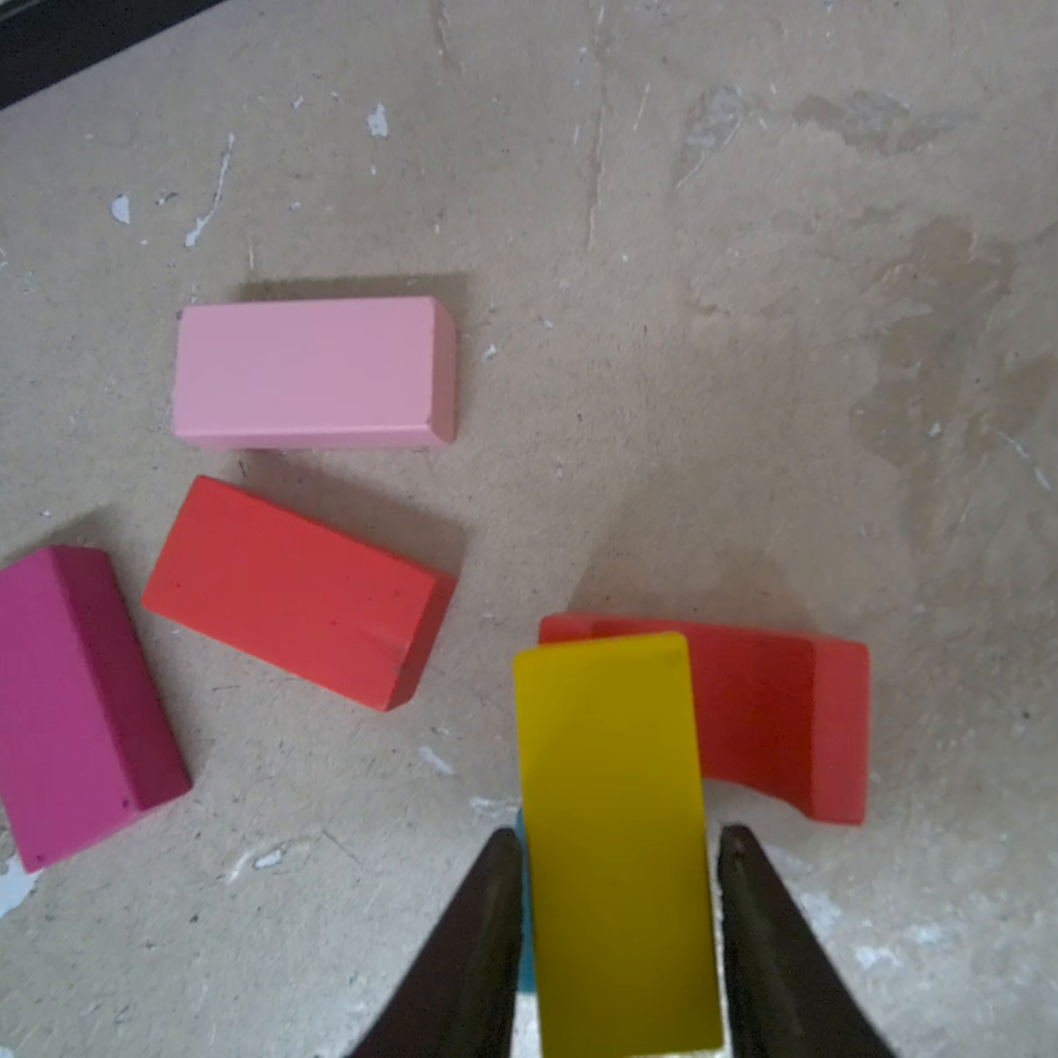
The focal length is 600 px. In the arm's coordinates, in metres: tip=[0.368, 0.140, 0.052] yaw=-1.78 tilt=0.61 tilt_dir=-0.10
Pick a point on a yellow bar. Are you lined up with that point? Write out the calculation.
Yellow bar: pixel (610, 733)
Spot straight below the gripper: (609, 866)
Offset right in the image ≈ 0.001 m
Offset up in the image ≈ 0.021 m
Image right, in the arm's axes = (cos(yaw), sin(yaw)) = (cos(-1.78), sin(-1.78)) = (-0.208, -0.978)
Image up, in the arm's axes = (-sin(yaw), cos(yaw)) = (0.978, -0.208)
Move = offset right × image right + offset up × image up = 0.001 × (-0.208, -0.978) + 0.021 × (0.978, -0.208) = (0.020, -0.005) m
New position = tip + move = (0.368, 0.140) + (0.020, -0.005) = (0.388, 0.135) m
Length of the move = √(0.020² + (-0.005)²) = 0.021 m
Lined up (within 0.02 m)? 0.021 ≥ 0.02, so no
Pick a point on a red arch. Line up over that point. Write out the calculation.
Red arch: pixel (779, 724)
Spot straight below the gripper: (609, 866)
Offset right in the image ≈ 0.031 m
Offset up in the image ≈ 0.018 m
Image right, in the arm's axes = (cos(yaw), sin(yaw)) = (cos(-1.78), sin(-1.78)) = (-0.208, -0.978)
Image up, in the arm's axes = (-sin(yaw), cos(yaw)) = (0.978, -0.208)
Move = offset right × image right + offset up × image up = 0.031 × (-0.208, -0.978) + 0.018 × (0.978, -0.208) = (0.011, -0.034) m
New position = tip + move = (0.368, 0.140) + (0.011, -0.034) = (0.379, 0.106) m
Length of the move = √(0.011² + (-0.034)²) = 0.036 m
Lined up before the move (within 0.02 m)? 0.036 ≥ 0.02, so no
